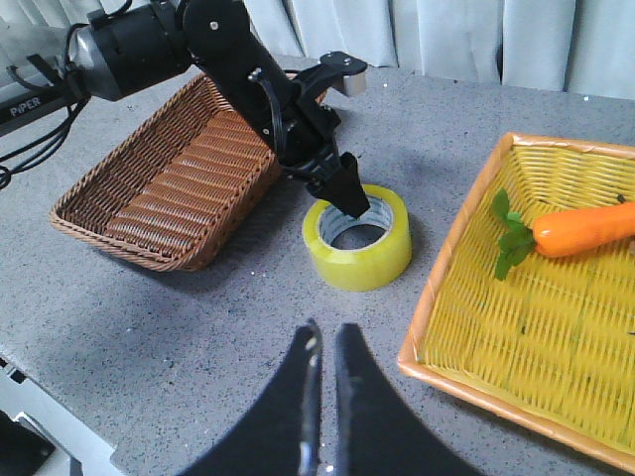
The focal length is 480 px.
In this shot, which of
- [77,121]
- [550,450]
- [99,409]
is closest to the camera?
[550,450]

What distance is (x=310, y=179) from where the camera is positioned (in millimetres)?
451

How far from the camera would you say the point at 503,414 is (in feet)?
1.059

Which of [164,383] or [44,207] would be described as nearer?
[164,383]

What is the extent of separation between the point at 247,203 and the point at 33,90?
260mm

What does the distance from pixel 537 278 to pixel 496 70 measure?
0.330 meters

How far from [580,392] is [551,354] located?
35 mm

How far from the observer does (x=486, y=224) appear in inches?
18.06

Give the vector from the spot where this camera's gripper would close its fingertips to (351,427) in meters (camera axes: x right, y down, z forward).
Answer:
(0.004, -0.003, -0.046)

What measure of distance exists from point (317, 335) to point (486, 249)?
0.385 meters

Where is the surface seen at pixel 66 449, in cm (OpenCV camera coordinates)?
(-27.0, 23.6, 52.0)

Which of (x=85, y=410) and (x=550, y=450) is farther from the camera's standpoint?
(x=85, y=410)

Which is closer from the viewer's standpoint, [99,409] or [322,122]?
[322,122]

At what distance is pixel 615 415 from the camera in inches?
14.16

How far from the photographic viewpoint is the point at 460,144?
607mm

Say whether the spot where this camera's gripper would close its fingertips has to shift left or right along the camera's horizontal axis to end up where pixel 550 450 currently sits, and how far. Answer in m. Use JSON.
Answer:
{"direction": "right", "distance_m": 0.168}

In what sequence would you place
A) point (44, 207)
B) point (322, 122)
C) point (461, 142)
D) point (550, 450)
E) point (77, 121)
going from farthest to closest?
point (77, 121) → point (44, 207) → point (461, 142) → point (322, 122) → point (550, 450)

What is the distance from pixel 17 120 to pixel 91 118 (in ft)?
1.886

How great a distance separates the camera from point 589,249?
1.493 ft

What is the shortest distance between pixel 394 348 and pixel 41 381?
372 millimetres

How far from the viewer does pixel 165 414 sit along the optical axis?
0.457m

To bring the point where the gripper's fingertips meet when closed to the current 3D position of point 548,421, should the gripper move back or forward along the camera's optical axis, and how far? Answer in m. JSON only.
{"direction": "forward", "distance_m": 0.197}

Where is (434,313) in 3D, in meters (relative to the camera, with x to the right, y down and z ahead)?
(0.091, 0.070, 0.393)

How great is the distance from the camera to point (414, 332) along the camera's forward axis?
1.246 feet

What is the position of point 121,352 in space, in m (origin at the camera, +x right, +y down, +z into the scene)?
(-0.211, 0.131, 0.515)

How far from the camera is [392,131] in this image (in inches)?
25.72

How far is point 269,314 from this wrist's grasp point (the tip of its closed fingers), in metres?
0.395
